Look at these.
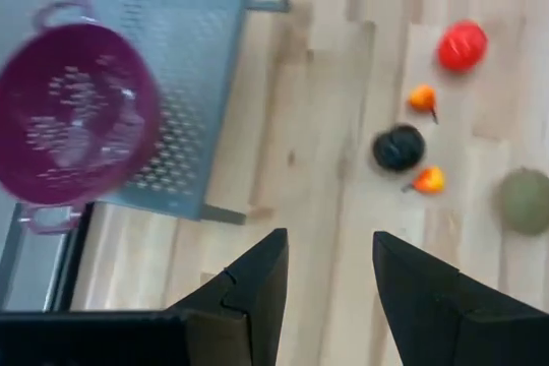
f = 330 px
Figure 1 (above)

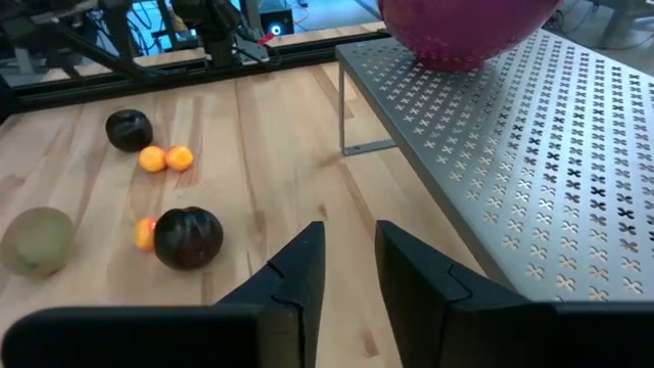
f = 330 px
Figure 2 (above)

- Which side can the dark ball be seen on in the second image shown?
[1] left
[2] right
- [1]
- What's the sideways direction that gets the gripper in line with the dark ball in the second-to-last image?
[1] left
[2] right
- [2]
